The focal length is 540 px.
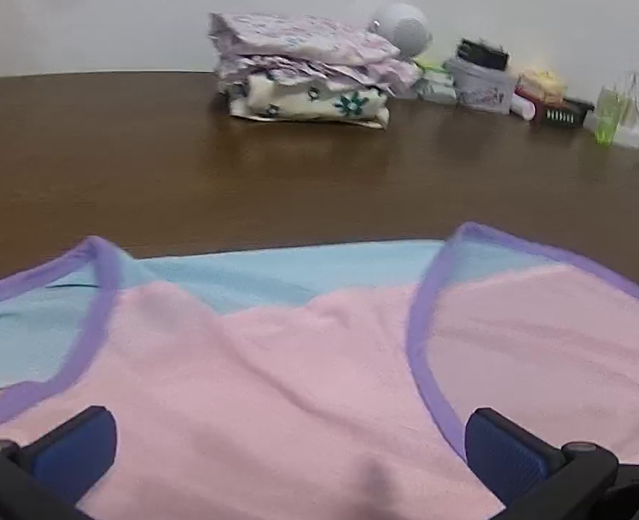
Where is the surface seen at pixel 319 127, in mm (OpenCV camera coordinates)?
(1, -137, 546)

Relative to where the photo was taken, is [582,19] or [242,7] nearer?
[242,7]

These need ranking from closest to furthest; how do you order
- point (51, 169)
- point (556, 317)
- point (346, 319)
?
point (346, 319) → point (556, 317) → point (51, 169)

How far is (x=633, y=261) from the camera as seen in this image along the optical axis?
430 mm

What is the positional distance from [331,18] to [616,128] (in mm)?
531

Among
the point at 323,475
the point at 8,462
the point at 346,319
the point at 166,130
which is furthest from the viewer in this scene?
the point at 166,130

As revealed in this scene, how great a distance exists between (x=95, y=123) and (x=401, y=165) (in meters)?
0.291

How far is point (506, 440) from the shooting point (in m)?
0.114

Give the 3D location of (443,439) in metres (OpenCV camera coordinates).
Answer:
(0.054, 0.076, 0.218)

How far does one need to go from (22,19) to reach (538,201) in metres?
0.646

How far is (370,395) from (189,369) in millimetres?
80

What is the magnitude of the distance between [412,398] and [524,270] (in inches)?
6.56

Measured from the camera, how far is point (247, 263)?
0.297 meters

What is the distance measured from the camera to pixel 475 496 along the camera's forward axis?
0.642ft

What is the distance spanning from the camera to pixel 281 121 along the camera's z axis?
0.539 metres

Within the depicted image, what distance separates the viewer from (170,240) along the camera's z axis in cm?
31.6

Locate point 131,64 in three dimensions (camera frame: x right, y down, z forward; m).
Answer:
(-0.248, -0.264, 0.653)

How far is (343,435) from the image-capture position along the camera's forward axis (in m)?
0.212

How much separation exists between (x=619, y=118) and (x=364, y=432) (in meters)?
0.855

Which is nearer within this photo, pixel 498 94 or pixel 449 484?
pixel 449 484

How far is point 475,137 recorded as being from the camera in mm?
637

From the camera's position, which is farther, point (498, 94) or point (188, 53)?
point (498, 94)

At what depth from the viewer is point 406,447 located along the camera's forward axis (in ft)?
0.695
